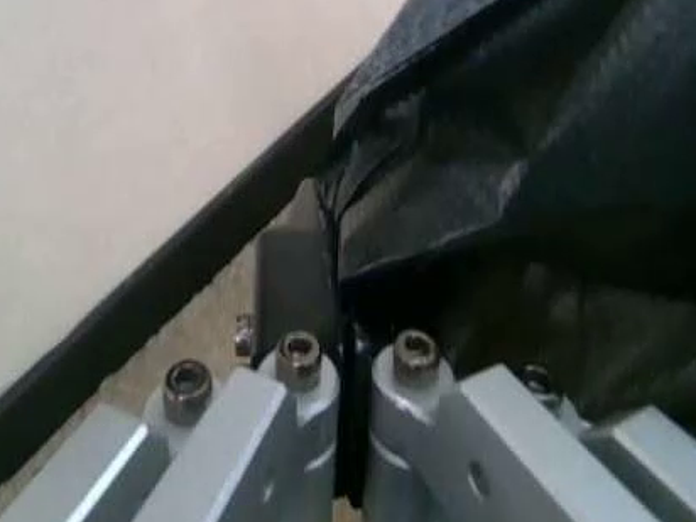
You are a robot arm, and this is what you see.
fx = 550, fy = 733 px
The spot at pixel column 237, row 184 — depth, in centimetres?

49.7

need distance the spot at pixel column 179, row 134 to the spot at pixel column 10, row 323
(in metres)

0.169

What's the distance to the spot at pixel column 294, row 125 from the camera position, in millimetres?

531

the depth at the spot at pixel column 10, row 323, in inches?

14.8

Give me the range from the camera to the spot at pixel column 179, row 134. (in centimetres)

43.8

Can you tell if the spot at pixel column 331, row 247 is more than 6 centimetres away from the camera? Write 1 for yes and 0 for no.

1

